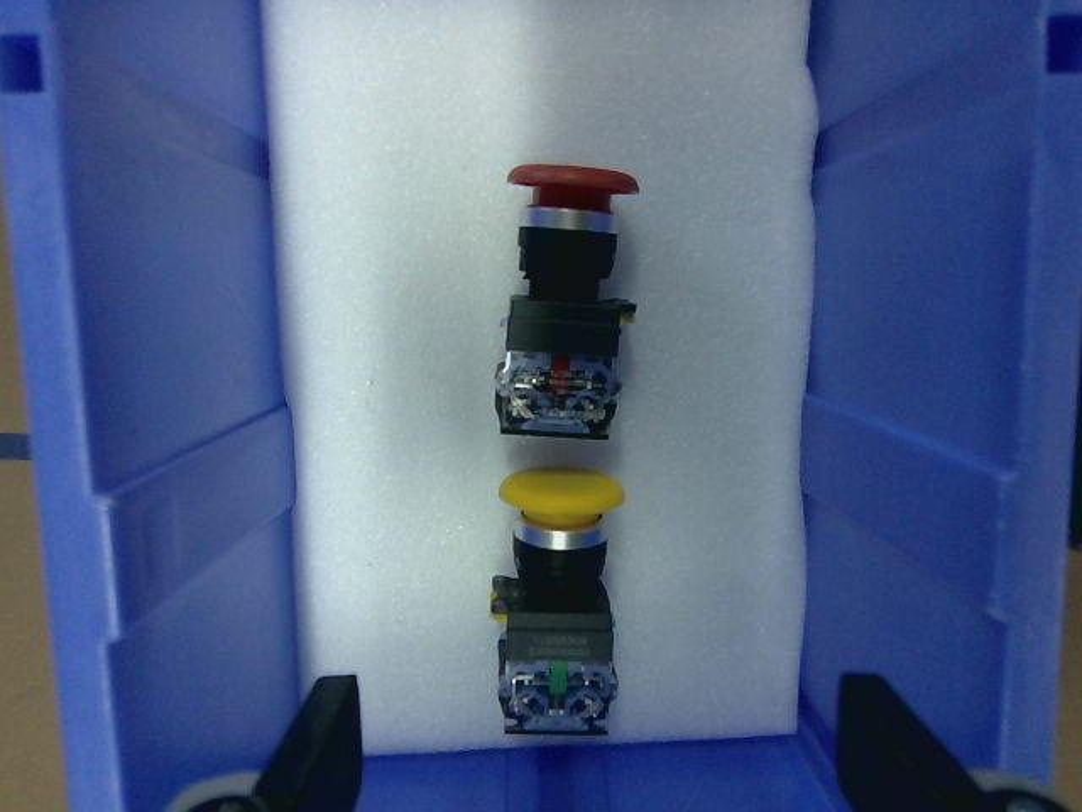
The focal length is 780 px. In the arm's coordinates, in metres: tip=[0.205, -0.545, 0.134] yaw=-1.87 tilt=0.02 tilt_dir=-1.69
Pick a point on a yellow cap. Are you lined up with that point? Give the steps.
Yellow cap: at (553, 498)
Where the gripper would land: (582, 570)
Error right in the image ≈ -0.008 m
Error up in the image ≈ 0.024 m
Image right, in the arm's axes = (cos(yaw), sin(yaw)) = (cos(-1.87), sin(-1.87)) = (-0.295, -0.956)
Image up, in the arm's axes = (-sin(yaw), cos(yaw)) = (0.956, -0.295)
Move = error right * image right + error up * image up = -0.008 * (-0.295, -0.956) + 0.024 * (0.956, -0.295) = (0.025, 0.001) m
Goal = tip + move = (0.205, -0.545) + (0.025, 0.001) = (0.230, -0.544) m
Distance to move = sqrt(0.025^2 + 0.001^2) = 0.025 m
Lined up (within 0.02 m)? 0.025 >= 0.02, so no
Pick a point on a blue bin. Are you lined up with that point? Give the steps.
Blue bin: at (944, 379)
Where the gripper would land: (582, 570)
Error right in the image ≈ 0.079 m
Error up in the image ≈ 0.061 m
Image right, in the arm's axes = (cos(yaw), sin(yaw)) = (cos(-1.87), sin(-1.87)) = (-0.295, -0.956)
Image up, in the arm's axes = (-sin(yaw), cos(yaw)) = (0.956, -0.295)
Move = error right * image right + error up * image up = 0.079 * (-0.295, -0.956) + 0.061 * (0.956, -0.295) = (0.035, -0.094) m
Goal = tip + move = (0.205, -0.545) + (0.035, -0.094) = (0.240, -0.639) m
Distance to move = sqrt(0.035^2 + (-0.094)^2) = 0.100 m
Lined up (within 0.02 m)? 0.100 >= 0.02, so no
